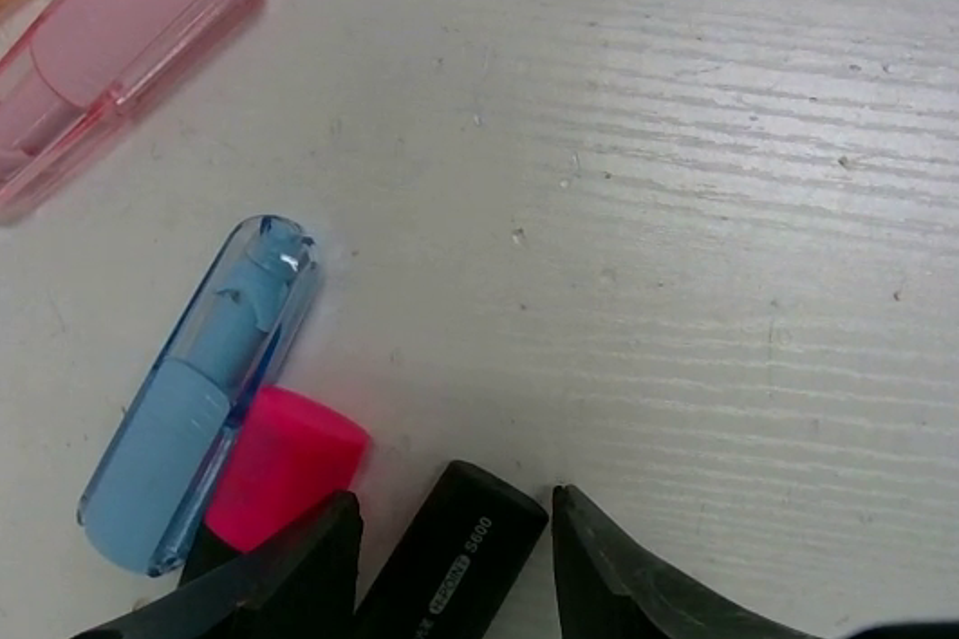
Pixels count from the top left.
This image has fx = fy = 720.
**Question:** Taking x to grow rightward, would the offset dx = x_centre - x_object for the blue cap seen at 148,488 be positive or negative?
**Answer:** positive

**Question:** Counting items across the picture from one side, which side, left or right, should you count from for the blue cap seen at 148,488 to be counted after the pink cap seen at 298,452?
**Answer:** right

